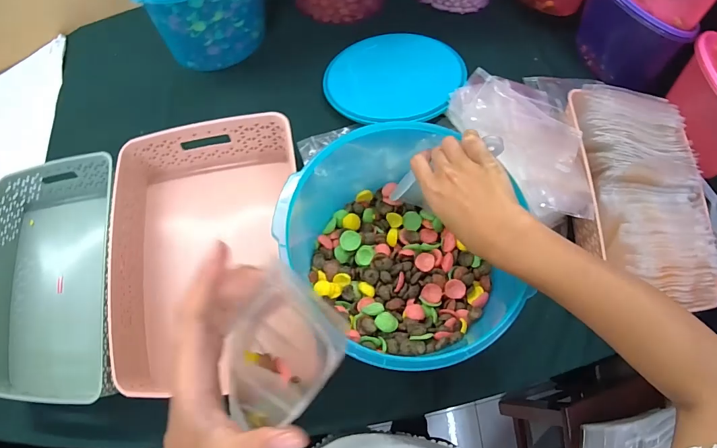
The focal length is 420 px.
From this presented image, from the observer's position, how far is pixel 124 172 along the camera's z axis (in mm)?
465

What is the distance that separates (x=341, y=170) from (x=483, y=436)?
3.285 feet

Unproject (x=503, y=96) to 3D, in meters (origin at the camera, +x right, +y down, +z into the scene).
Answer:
(0.192, -0.168, 0.505)

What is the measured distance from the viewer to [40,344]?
1.377ft

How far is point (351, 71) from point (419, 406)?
452 mm

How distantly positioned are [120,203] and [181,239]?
96mm

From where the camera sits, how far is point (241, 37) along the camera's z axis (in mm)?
576

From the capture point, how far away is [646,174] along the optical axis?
0.41 m

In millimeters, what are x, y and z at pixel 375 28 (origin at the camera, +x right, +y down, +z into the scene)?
(39, -405, 788)

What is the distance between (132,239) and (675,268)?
0.69m

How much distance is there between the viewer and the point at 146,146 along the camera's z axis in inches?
19.10

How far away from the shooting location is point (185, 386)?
0.599 ft

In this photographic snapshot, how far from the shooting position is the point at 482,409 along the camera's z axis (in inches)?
45.03

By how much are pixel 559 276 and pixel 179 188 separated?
1.578ft

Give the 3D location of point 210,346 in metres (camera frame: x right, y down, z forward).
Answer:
(-0.072, 0.060, 0.188)

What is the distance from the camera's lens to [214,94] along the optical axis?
24.38 inches

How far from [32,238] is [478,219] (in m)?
0.61

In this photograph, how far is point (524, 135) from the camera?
48.1 cm
